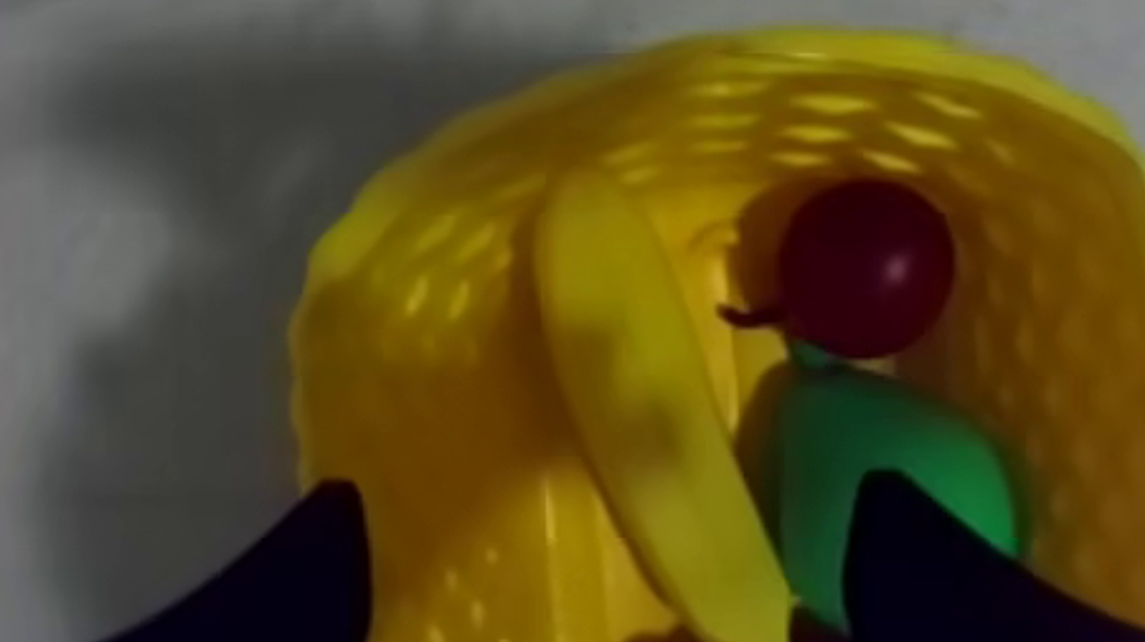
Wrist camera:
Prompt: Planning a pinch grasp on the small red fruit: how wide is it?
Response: 5.1 cm.

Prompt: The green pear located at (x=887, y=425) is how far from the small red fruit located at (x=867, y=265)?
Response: 4.5 cm.

